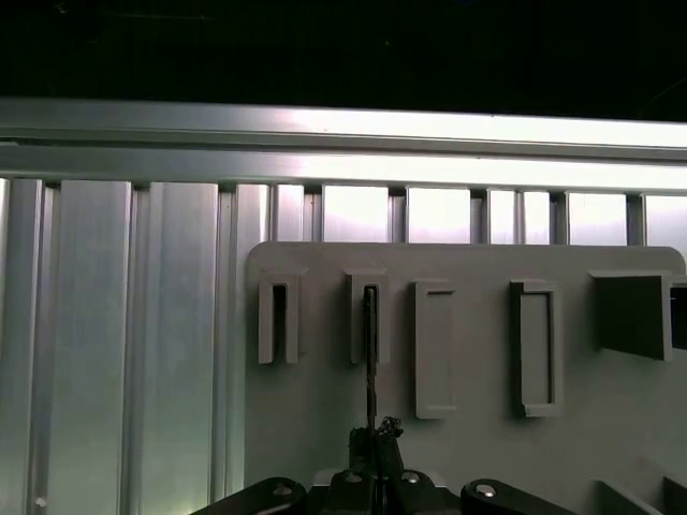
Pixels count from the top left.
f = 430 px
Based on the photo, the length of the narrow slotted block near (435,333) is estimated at 5.8 centimetres.
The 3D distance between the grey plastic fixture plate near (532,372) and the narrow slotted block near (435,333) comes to 4.7 centimetres.
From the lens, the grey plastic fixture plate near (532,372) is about 18.5 centimetres away.
